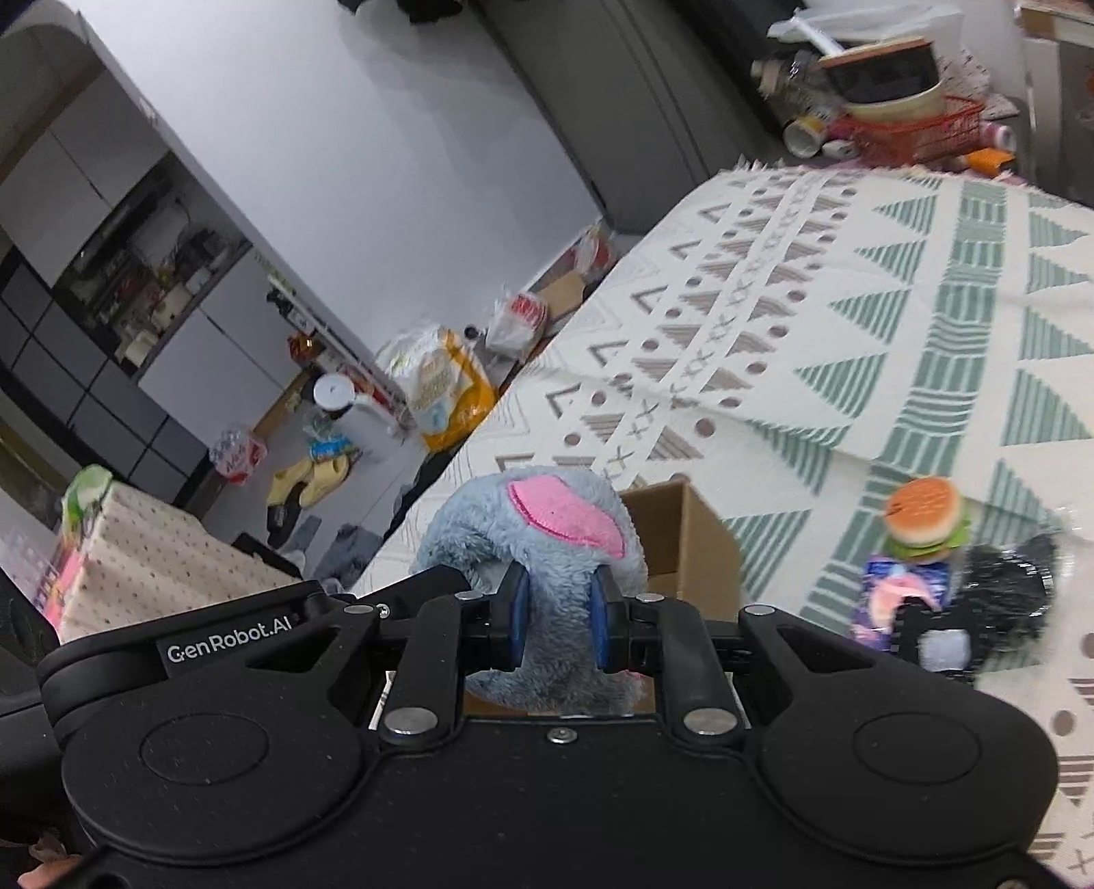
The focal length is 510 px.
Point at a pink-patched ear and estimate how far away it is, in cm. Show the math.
Position in the image: (567, 515)
Endpoints: (516, 481), (620, 558)
Span in pixels = √((620 - 516)² + (558 - 481)²) = 129 px
Physical span ≈ 3.8 cm
Distance = focal length × physical span / span in pixels = 510 × 3.8 / 129 = 15.0 cm
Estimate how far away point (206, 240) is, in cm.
195.6
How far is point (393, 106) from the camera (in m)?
1.105
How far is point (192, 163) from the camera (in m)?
0.881
